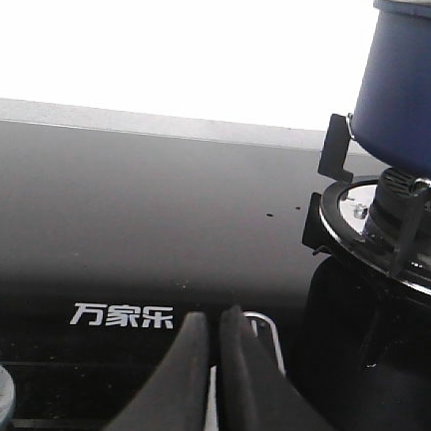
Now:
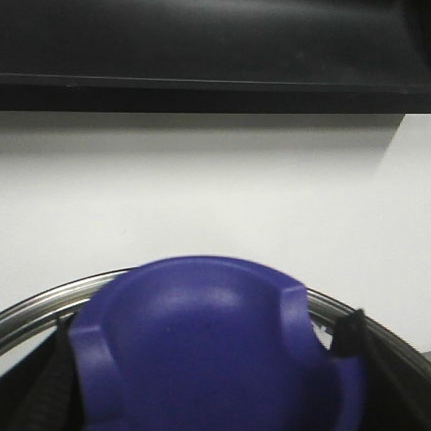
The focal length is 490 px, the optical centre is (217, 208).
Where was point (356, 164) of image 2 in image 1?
out of view
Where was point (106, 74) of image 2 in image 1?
out of view
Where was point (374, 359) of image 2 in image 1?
on the gripper
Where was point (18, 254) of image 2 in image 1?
out of view
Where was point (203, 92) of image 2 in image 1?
out of view
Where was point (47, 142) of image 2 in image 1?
out of view
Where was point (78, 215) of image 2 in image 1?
out of view
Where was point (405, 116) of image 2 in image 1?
out of view
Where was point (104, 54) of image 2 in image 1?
out of view
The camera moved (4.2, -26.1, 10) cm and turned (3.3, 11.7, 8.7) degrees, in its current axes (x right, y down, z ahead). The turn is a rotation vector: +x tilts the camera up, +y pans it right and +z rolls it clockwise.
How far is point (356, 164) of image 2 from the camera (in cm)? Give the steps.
Same point in image 1: out of view, so can't triangulate
Depth by eye ~ 45.9 cm
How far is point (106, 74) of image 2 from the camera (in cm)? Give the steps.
Same point in image 1: out of view, so can't triangulate
Depth by eye ~ 30.3 cm
